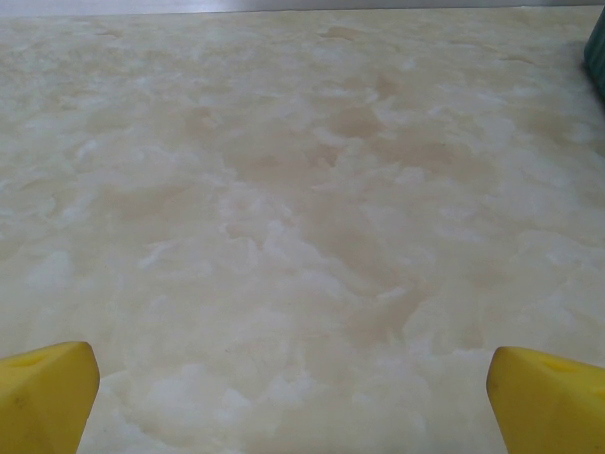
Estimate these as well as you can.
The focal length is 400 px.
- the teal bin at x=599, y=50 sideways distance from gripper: right by 0.233 m
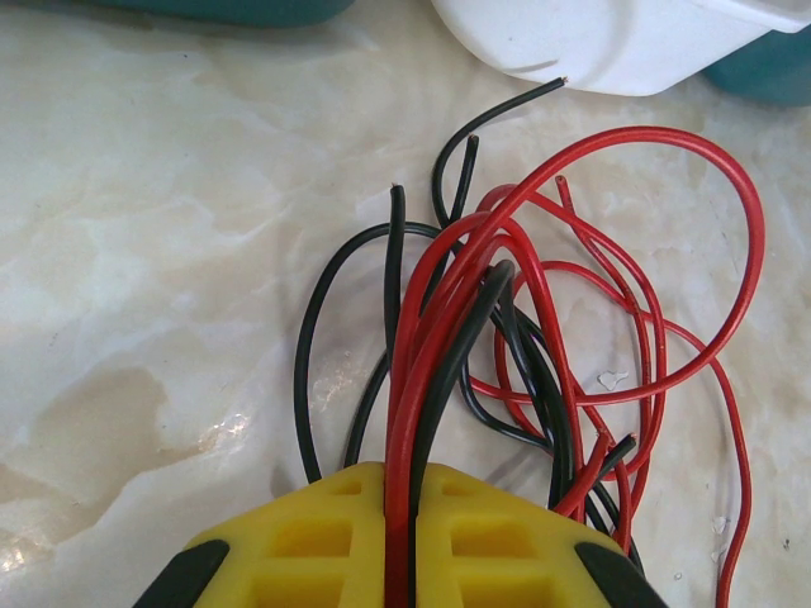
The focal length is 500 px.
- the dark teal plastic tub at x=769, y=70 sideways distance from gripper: right by 0.184 m
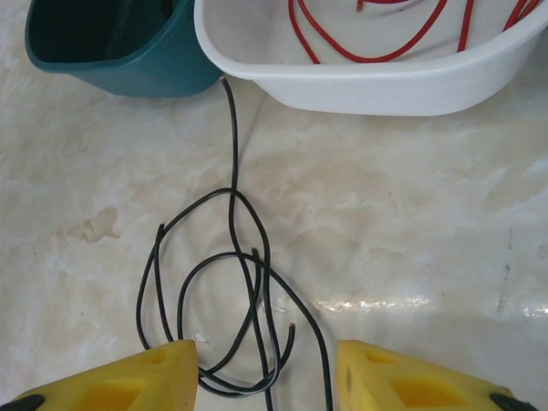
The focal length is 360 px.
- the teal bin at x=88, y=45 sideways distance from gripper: left by 0.146 m
